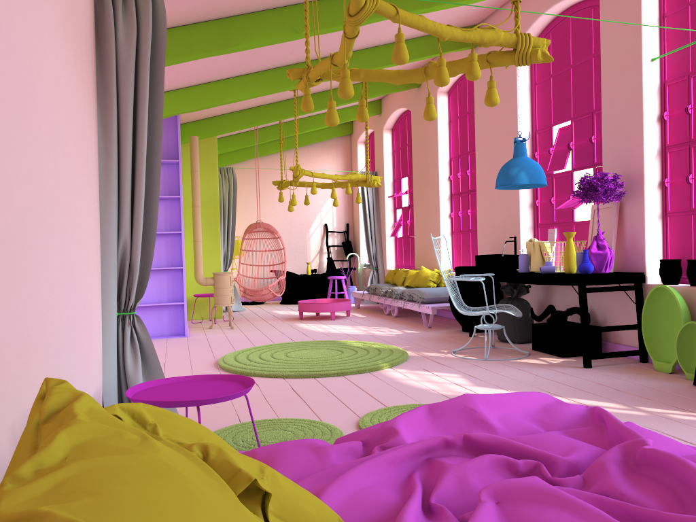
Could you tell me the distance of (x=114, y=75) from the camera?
11.3 feet

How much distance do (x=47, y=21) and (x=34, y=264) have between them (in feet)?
2.99

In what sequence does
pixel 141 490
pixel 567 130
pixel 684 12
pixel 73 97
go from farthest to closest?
pixel 567 130 > pixel 684 12 > pixel 73 97 > pixel 141 490

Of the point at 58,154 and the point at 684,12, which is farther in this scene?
the point at 684,12

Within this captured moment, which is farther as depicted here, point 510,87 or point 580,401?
point 510,87

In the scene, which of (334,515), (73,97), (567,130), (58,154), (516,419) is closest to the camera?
(334,515)

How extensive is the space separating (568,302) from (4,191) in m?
6.04

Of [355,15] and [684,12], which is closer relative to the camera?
[355,15]

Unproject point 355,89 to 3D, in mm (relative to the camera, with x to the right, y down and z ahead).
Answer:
(128, -2920, 9857)

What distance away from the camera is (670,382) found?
464cm

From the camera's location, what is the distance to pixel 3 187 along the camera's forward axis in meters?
1.48

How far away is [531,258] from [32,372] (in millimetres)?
5463

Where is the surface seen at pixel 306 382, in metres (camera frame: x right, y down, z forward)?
(-0.35, 0.95, 5.02)

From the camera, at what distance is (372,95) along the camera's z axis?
994 cm

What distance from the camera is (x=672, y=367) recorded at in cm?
491

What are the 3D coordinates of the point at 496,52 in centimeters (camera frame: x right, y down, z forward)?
(101, -146, 408)

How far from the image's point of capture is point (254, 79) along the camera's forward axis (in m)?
7.40

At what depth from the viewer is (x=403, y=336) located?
7.50m

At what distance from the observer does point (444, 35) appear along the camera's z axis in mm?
3711

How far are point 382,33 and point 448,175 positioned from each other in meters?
2.98

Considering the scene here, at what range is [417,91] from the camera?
1032 centimetres

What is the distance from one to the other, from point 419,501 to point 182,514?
96cm

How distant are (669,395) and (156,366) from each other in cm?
348
